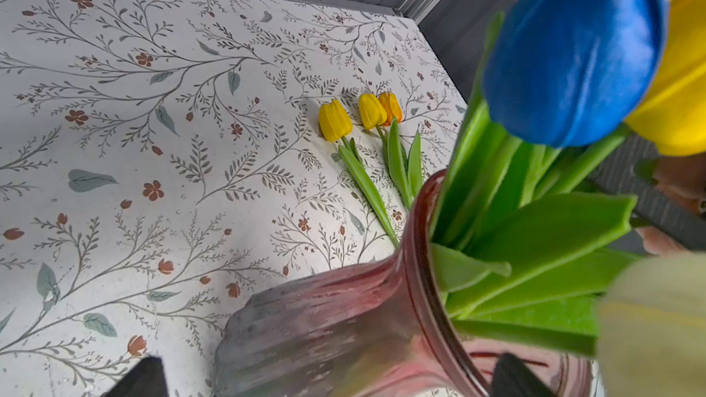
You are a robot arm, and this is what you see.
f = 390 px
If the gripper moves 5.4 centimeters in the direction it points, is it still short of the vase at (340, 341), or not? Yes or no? Yes
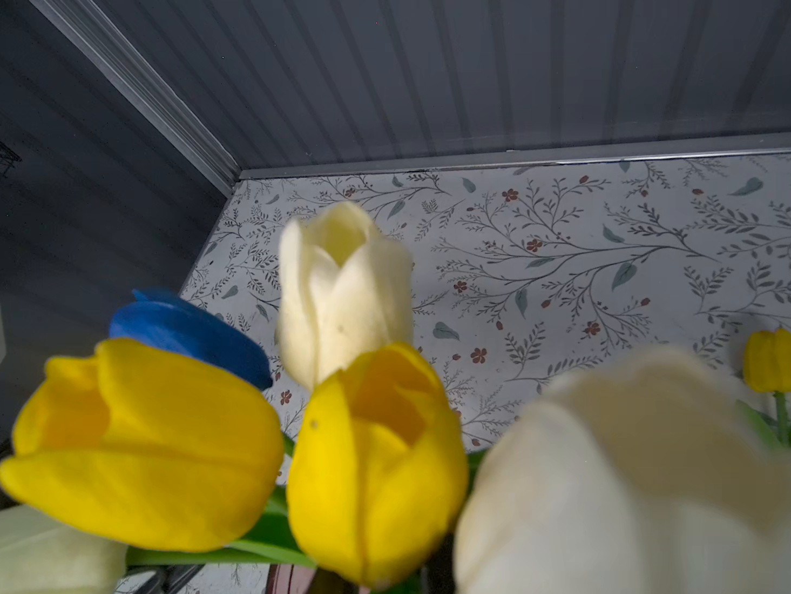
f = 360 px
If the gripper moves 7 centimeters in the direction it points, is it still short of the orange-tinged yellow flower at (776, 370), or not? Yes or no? Yes
